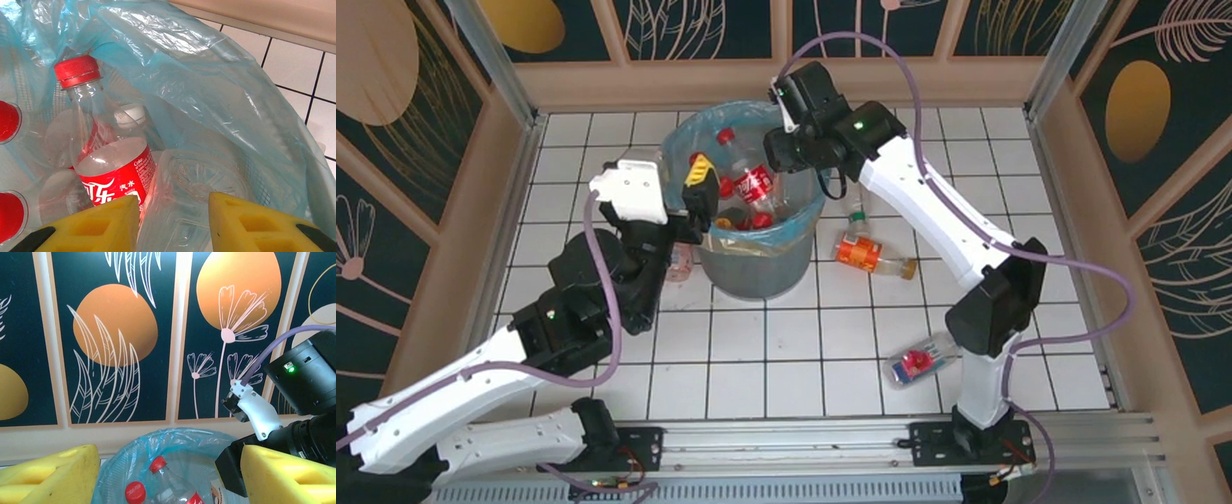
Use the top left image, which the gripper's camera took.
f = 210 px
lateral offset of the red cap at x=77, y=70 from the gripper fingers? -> left 6.4 centimetres
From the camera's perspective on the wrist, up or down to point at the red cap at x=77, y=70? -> up
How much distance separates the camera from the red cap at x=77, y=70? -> 14.0 centimetres
